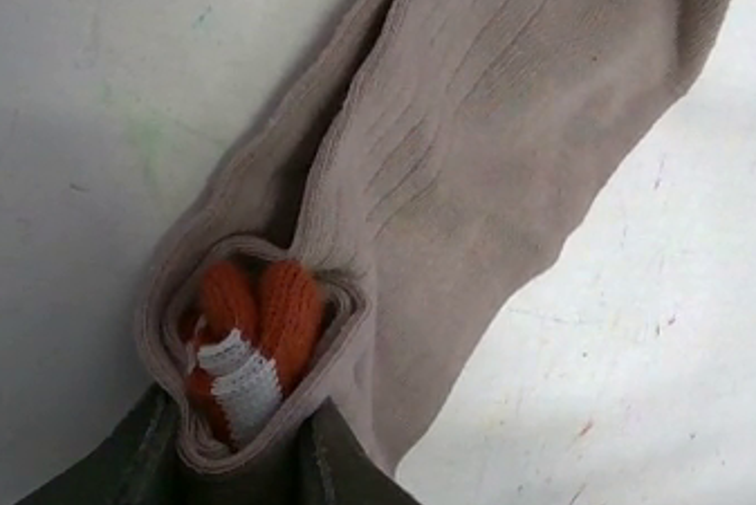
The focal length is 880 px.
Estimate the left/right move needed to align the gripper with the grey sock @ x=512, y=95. Right 0.049 metres
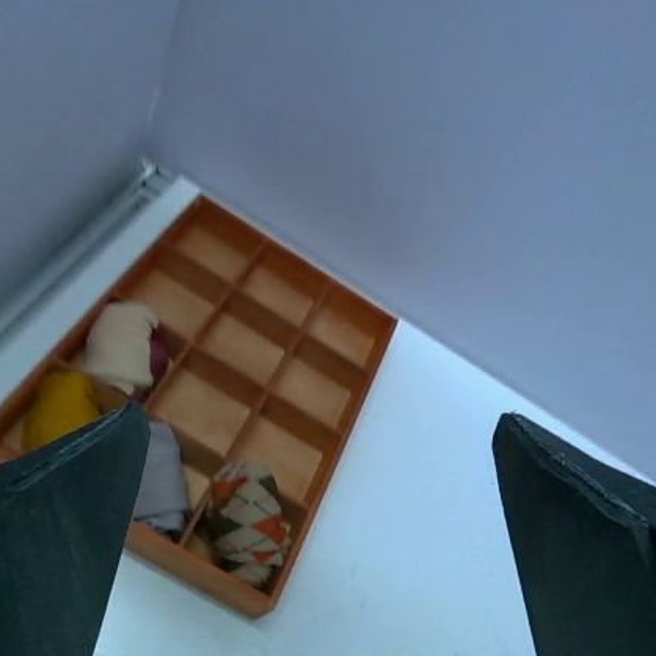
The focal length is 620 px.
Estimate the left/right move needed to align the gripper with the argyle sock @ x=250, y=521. Left 0.069 metres
